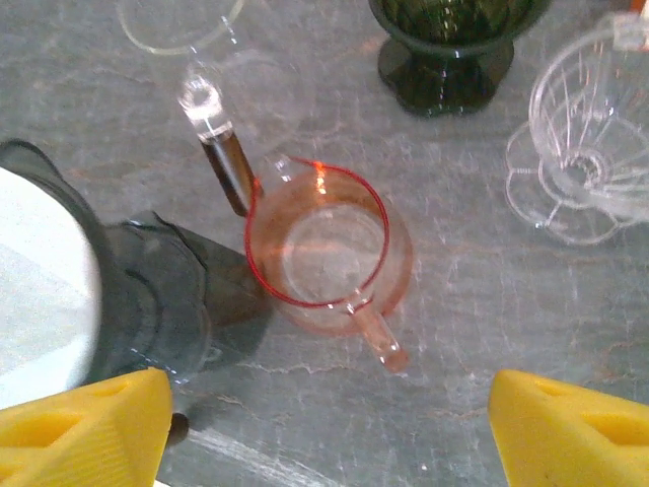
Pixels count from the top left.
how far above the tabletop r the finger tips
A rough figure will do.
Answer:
181 millimeters.
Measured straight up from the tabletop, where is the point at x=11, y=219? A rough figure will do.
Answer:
183 millimeters.
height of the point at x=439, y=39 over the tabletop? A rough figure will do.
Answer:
16 millimeters.
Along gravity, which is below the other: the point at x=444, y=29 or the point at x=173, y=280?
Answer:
The point at x=444, y=29.
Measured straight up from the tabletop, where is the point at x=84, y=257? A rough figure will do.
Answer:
180 millimeters.
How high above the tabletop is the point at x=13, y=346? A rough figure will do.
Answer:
181 millimeters.
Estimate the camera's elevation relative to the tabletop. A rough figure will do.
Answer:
279 millimeters.
